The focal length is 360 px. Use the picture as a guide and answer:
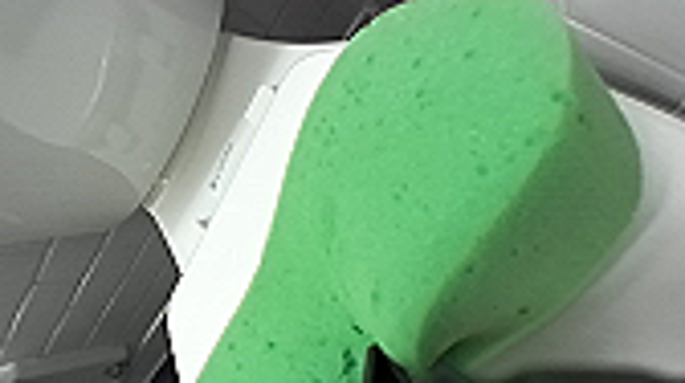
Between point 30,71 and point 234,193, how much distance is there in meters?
0.18

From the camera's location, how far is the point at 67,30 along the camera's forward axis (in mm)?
272

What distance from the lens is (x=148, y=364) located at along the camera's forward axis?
991mm

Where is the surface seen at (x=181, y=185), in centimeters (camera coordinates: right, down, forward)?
(-16.2, -1.0, 38.0)

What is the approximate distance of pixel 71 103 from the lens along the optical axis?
0.965ft

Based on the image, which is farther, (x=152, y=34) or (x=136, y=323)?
(x=136, y=323)

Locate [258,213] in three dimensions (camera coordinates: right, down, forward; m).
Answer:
(-0.063, 0.016, 0.302)

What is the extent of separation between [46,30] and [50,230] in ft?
0.67

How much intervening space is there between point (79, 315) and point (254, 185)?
26.58 inches

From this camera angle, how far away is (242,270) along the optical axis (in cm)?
31.2

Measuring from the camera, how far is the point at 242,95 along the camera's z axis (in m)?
0.34

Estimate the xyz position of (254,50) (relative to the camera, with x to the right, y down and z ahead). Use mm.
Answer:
(-74, -137, 339)

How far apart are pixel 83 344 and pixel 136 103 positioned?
0.74m

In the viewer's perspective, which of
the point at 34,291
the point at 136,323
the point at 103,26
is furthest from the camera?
the point at 136,323

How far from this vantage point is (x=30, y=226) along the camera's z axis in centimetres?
34.7

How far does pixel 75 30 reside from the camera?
0.28m

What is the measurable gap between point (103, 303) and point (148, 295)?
3.79 inches

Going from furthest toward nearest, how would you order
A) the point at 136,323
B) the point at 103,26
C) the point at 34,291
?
the point at 136,323 > the point at 34,291 > the point at 103,26

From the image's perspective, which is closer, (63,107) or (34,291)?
(63,107)

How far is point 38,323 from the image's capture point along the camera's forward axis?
67.6cm

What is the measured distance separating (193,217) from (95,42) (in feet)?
0.58

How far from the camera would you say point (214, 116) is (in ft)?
1.18

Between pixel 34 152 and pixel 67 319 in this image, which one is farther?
pixel 67 319
